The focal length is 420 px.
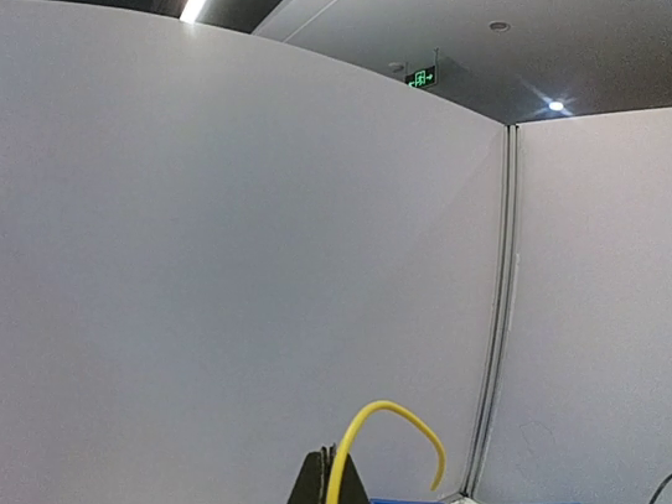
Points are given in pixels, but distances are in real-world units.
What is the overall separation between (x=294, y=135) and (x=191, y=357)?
379 millimetres

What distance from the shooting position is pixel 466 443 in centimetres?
94.3

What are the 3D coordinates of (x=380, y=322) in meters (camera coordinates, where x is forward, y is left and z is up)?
(0.764, -0.081, -0.130)

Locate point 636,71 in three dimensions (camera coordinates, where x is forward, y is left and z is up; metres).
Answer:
(2.176, -2.066, 1.233)

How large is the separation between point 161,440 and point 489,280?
2.501 ft

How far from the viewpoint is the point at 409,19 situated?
2.260 metres

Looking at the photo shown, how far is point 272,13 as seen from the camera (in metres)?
2.362

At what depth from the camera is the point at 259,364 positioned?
0.639 meters

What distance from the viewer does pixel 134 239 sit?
1.731ft

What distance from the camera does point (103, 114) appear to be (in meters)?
0.490

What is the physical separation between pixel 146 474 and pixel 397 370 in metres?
0.497

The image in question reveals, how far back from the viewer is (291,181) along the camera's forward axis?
0.653 m

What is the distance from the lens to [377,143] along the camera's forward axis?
2.427 ft

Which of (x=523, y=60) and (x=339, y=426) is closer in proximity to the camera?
(x=339, y=426)

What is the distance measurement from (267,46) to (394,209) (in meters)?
0.369

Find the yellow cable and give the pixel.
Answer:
(398,406)

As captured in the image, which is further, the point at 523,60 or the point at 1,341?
the point at 523,60

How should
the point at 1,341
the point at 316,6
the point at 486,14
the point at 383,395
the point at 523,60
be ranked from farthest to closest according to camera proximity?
the point at 523,60 → the point at 316,6 → the point at 486,14 → the point at 383,395 → the point at 1,341
